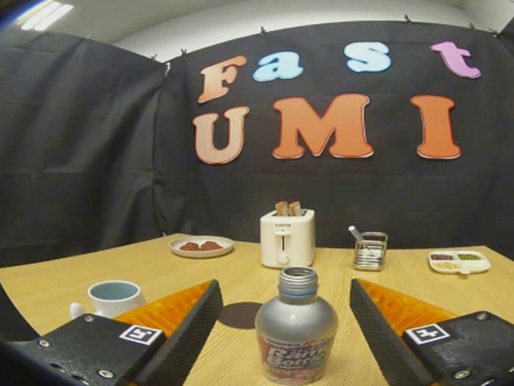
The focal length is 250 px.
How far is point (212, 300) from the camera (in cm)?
12.8
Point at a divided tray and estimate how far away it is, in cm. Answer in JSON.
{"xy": [459, 261], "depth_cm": 51.7}
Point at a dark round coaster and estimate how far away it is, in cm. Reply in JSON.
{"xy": [240, 315], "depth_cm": 37.4}
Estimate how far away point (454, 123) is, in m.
0.74
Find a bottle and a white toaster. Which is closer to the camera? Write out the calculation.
Bottle: pixel (296, 329), depth ≈ 17.8 cm
White toaster: pixel (287, 238), depth ≈ 60.4 cm
Compare the depths: 17.8 < 60.4
Closer: bottle
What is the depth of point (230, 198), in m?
1.06
